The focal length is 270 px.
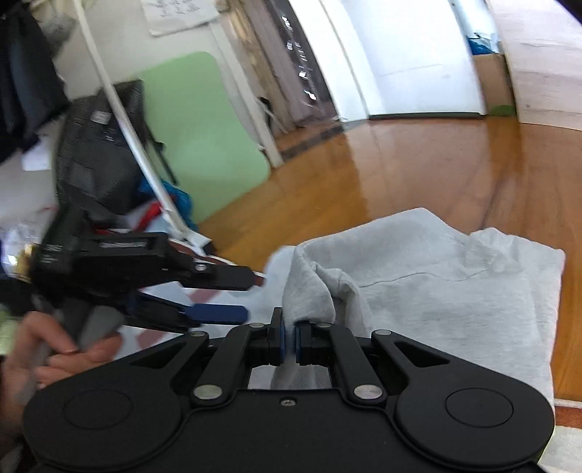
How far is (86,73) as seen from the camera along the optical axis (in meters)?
0.541

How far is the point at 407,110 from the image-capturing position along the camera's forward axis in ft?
3.803

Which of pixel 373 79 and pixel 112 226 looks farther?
pixel 373 79

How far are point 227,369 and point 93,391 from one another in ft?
0.121

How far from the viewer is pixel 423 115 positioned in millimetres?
1123

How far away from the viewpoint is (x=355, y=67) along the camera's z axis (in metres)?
1.247

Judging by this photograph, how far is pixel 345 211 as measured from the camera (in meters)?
0.560

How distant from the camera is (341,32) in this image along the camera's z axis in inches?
44.85

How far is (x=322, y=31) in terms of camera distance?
1241 mm

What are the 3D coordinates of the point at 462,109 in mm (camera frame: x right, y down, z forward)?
(768, -629, 880)

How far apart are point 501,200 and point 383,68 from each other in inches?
44.82

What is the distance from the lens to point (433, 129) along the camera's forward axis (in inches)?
34.09

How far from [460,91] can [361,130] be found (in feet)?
1.864

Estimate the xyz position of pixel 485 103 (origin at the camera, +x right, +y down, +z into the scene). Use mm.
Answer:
(831, -629, 782)

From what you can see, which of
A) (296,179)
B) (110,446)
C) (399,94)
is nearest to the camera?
(110,446)

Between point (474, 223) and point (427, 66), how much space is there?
3.312ft

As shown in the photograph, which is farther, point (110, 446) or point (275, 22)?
point (275, 22)
